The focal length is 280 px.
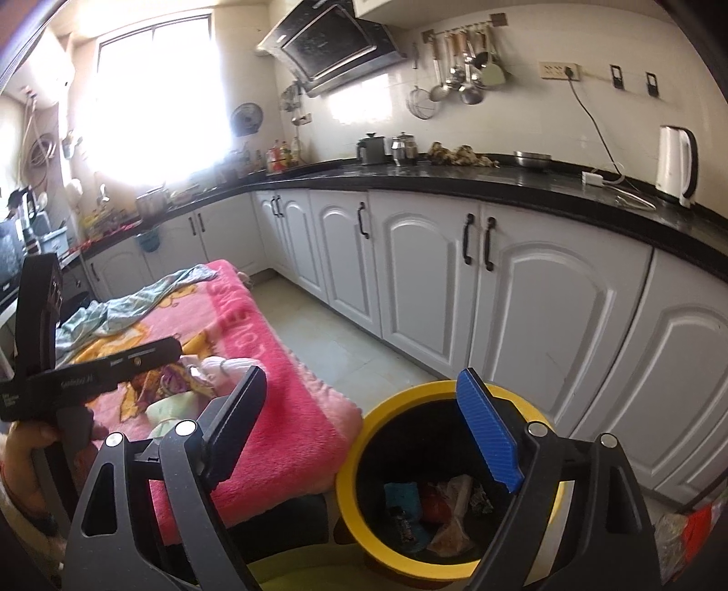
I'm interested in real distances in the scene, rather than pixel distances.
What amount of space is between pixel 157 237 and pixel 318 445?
68.51 inches

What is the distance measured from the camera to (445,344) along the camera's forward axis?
2.793ft

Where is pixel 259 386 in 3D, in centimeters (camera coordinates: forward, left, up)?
(10.8, 4.3, -3.7)

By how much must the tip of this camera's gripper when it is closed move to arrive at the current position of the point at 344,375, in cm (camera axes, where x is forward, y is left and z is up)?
(99.6, 7.4, -28.2)

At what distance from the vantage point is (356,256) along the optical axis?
1042mm

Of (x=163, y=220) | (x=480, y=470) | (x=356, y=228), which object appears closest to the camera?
(x=480, y=470)

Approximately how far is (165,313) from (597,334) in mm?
982

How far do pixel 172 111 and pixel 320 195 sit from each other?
1798 millimetres

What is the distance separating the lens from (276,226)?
5.186 ft

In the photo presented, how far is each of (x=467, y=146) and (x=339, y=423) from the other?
1.054 m

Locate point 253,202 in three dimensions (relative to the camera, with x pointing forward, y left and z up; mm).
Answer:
(1755, 750, 665)

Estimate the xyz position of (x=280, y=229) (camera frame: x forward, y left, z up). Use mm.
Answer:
(1550, 475, 406)

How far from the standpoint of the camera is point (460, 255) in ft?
2.180

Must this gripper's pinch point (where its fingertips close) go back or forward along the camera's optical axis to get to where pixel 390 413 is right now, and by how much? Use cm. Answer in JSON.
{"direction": "forward", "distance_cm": 22.2}

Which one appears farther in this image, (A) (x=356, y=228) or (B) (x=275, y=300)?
(B) (x=275, y=300)

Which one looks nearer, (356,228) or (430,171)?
(430,171)

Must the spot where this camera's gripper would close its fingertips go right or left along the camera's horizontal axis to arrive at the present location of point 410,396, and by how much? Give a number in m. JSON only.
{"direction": "right", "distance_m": 0.066}

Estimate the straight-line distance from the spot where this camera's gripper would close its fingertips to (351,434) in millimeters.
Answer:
196

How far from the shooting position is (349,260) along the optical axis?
1097 mm

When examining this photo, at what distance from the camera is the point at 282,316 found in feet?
5.152

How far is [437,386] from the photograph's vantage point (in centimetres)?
37.2

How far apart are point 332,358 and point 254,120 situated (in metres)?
2.116

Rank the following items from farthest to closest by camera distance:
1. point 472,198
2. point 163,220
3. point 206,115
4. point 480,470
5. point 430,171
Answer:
point 206,115
point 163,220
point 430,171
point 472,198
point 480,470

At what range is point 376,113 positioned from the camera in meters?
1.314

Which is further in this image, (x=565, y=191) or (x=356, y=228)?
(x=356, y=228)

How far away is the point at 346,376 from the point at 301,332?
419 millimetres

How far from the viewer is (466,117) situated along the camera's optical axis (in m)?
0.954
